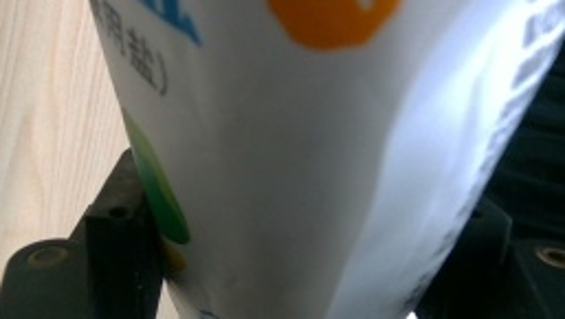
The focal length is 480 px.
- Euclidean distance the surface at [247, 201] to the surface at [458, 315]: 2 inches.
- depth at the surface at [500, 84]: 2 inches.
- depth at the surface at [187, 115]: 2 inches.
- real distance the surface at [34, 67] to the surface at [187, 115]: 7 inches.
- lens-to-surface at [34, 67] distance: 8 inches.
- camera-to-surface at [458, 315] distance: 3 inches.
- range to the surface at [297, 86]: 2 inches.
